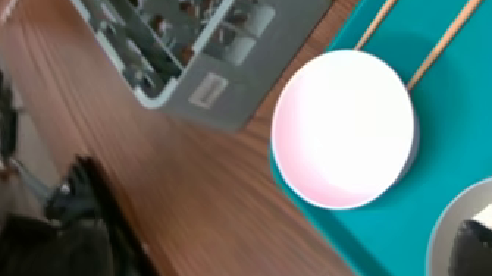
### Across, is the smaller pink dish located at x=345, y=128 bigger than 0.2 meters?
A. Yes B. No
B

